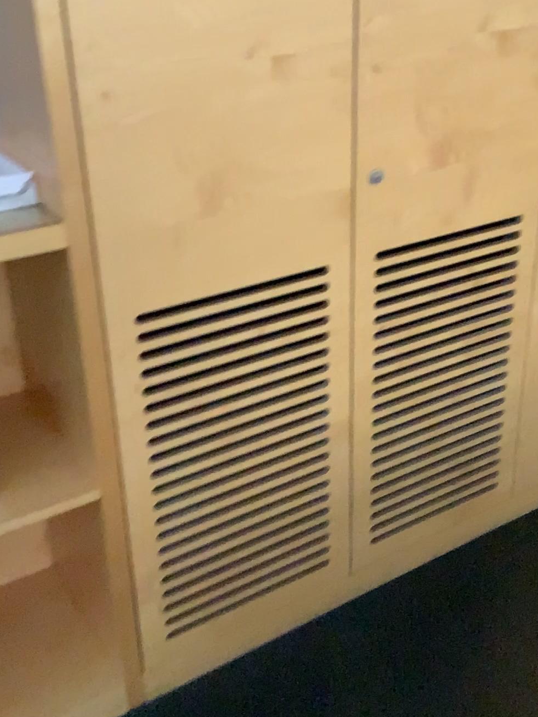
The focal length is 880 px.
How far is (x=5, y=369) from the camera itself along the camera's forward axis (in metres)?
1.94

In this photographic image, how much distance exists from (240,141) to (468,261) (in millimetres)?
665

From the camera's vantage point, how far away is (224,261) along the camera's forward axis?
1614mm

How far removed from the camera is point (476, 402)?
2.15 metres

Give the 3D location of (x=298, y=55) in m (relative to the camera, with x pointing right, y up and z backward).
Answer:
(0.05, 0.53, -1.52)

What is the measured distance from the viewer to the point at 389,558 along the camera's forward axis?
7.22 feet

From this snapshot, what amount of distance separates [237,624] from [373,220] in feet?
3.10

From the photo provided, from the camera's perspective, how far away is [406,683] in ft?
6.32

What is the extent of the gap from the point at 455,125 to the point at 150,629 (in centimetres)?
121

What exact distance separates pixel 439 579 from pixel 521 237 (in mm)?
864

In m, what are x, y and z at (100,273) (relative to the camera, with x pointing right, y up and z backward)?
(-0.28, 0.14, -1.50)

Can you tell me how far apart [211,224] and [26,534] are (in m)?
1.02

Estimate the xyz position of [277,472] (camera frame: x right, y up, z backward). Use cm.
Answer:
(2, -24, -190)

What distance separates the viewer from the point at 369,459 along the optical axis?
2.03 meters

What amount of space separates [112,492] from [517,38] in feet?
3.98

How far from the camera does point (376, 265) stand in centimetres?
181

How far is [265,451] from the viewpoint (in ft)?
6.09

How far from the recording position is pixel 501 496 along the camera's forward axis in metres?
2.35
